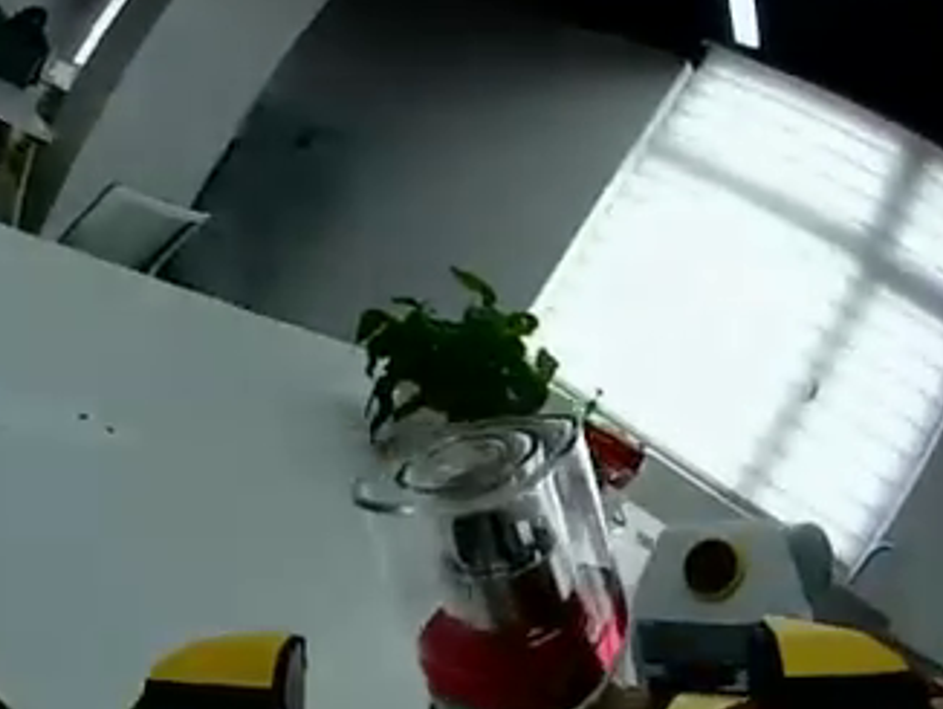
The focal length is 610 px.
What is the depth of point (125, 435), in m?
0.539
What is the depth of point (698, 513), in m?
2.325
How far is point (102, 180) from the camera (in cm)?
222.2
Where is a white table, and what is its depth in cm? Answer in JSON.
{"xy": [27, 470], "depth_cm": 37.7}
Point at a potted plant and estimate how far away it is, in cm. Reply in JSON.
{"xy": [458, 354], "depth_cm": 101.1}
